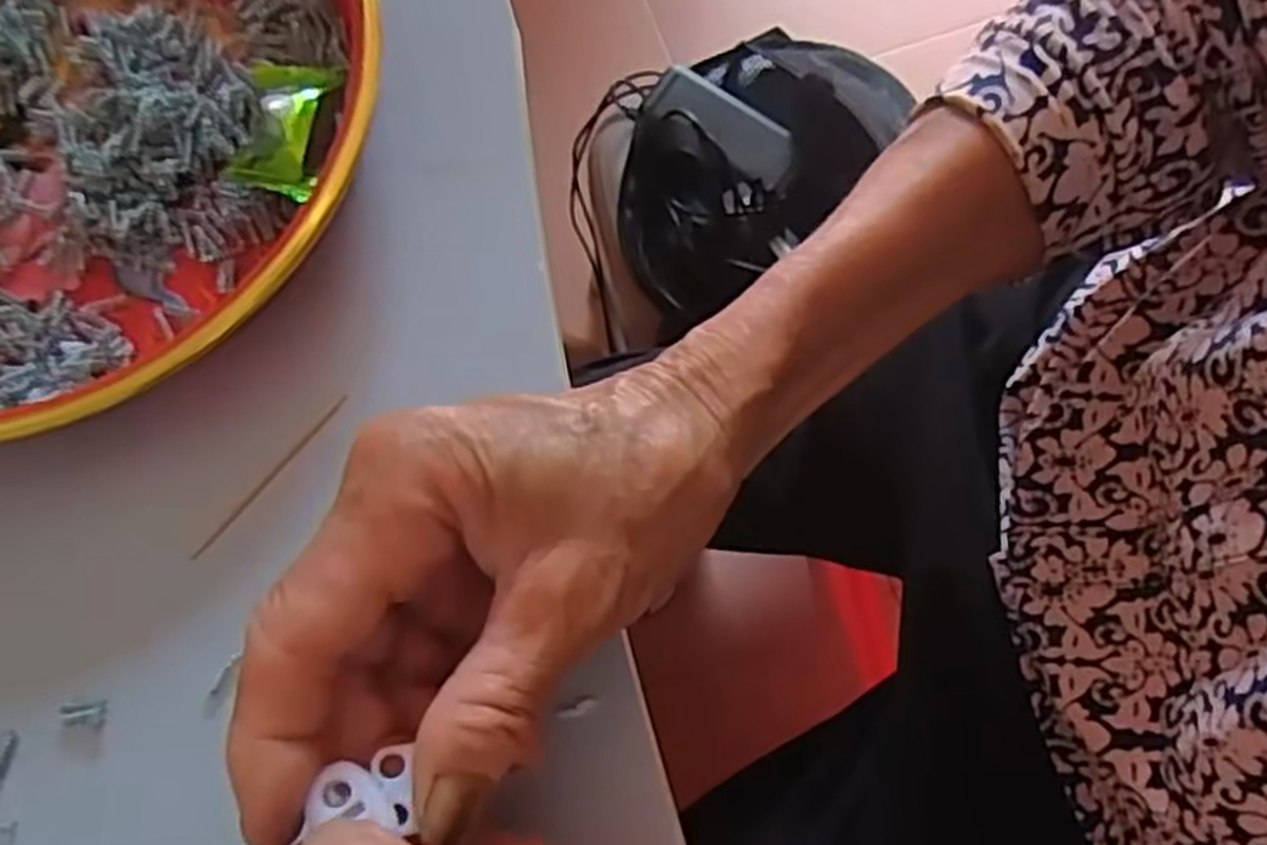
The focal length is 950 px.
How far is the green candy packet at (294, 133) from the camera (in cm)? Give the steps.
Opposite edges: (335, 65), (294, 203)
True span ~ 4.3 cm
Span in the image = sqrt((335 - 294)**2 + (203 - 65)**2) = 144 px
Distance from the camera = focal length * true span / span in the image = 950 * 4.3 / 144 = 28.4 cm
